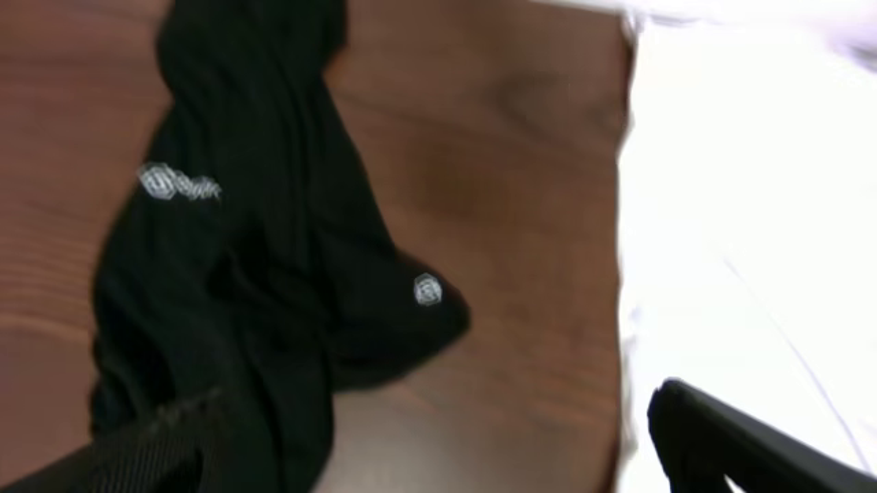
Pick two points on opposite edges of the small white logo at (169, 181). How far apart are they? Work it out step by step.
Physical span ≈ 5.7 cm
Edge pixels: (140, 181), (214, 181)
Apparent span = 214 - 140 = 74 px
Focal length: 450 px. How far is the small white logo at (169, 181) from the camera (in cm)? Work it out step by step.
Distance = focal length × physical span / apparent span = 450 × 5.7 / 74 = 34.7 cm
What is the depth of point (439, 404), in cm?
32.4
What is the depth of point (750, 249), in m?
0.348
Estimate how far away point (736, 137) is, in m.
0.365
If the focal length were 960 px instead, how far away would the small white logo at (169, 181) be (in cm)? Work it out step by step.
Distance = focal length × physical span / apparent span = 960 × 5.7 / 74 = 73.9 cm
